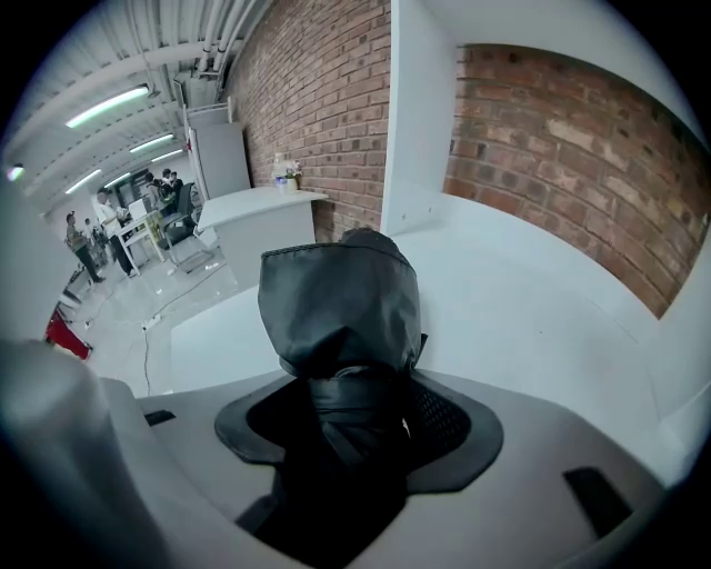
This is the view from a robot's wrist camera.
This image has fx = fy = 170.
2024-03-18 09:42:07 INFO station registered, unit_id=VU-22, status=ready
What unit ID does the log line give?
VU-22

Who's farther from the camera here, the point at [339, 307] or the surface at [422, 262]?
surface at [422, 262]

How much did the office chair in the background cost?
Can't tell from the photo

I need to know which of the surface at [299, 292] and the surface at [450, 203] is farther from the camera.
surface at [450, 203]

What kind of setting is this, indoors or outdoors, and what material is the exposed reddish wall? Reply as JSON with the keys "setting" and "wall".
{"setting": "indoors", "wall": "brick"}

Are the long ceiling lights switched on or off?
Switched on

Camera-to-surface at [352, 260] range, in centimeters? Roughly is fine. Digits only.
8

